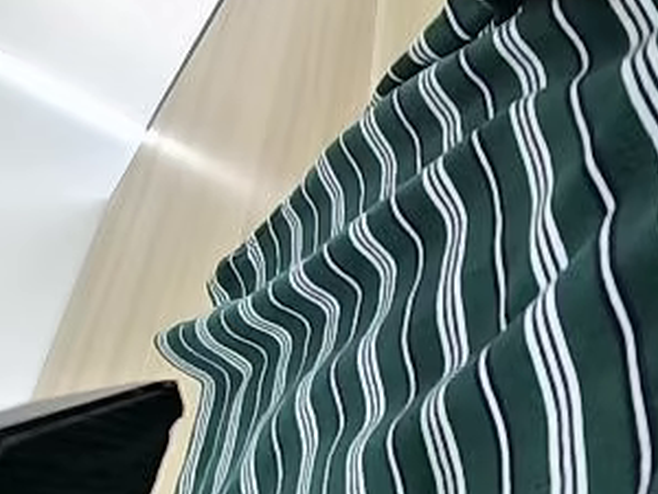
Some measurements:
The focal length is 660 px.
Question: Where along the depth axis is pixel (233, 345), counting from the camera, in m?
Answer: 0.315 metres

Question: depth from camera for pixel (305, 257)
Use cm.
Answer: 28.5 centimetres

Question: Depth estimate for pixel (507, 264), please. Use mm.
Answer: 166 millimetres

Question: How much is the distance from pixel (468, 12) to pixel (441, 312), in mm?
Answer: 113 millimetres

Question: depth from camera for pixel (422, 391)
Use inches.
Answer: 6.9 inches

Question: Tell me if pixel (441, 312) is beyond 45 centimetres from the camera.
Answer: nope

